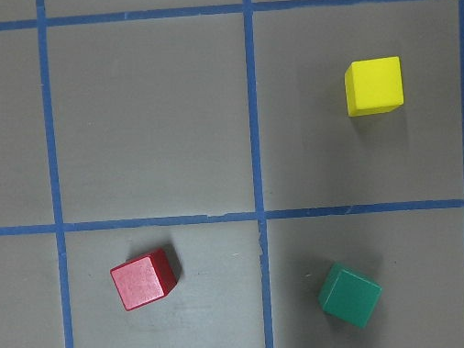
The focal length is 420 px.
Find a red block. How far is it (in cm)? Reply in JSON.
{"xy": [145, 279], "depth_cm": 45.5}
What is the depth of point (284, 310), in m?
0.504
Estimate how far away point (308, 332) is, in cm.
50.5
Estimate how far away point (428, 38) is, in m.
0.482
